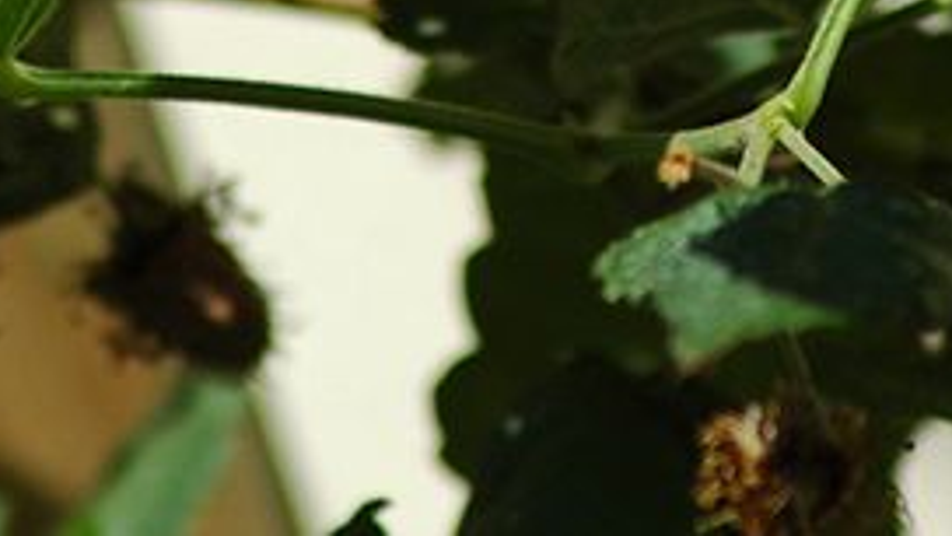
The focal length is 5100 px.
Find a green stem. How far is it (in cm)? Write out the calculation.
Location: (327, 103)
Endpoints: (12, 75), (656, 145)
Size in pixels = sqrt((656 - 12)^2 + (145 - 75)^2) = 648 px
Real size: about 3.8 cm
Distance = focal length * real size / size in pixels = 5100 * 3.8 / 648 = 29.9 cm
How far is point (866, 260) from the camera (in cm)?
25.8
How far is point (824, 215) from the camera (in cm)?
26.3
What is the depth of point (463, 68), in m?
0.347
